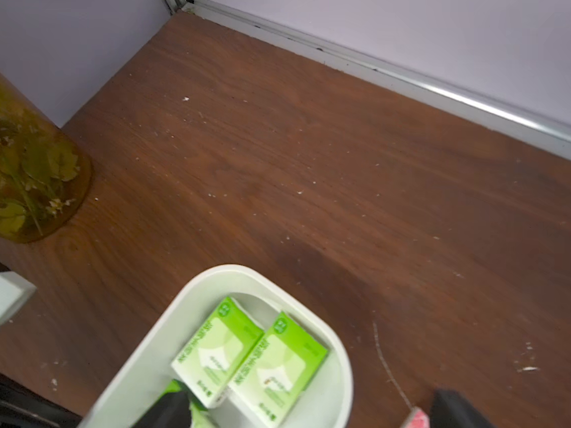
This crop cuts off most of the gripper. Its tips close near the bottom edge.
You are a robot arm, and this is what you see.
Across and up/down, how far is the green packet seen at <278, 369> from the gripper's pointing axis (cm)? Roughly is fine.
1 centimeter to the left; 14 centimeters down.
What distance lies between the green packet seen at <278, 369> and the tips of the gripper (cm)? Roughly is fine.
20 centimeters.
